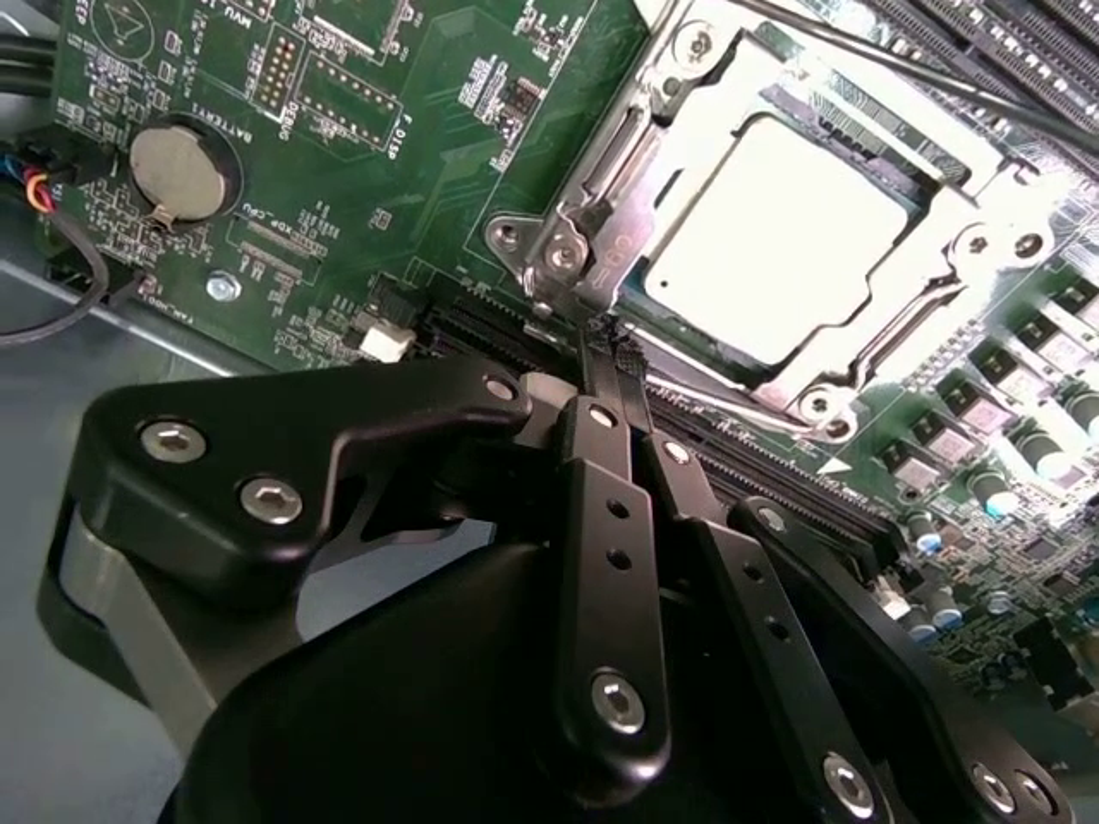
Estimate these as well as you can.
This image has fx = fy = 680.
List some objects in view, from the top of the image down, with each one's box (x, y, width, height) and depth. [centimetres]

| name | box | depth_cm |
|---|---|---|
| green motherboard | [55, 0, 1044, 687] | 14.0 |
| black cable | [0, 211, 110, 137] | 13.8 |

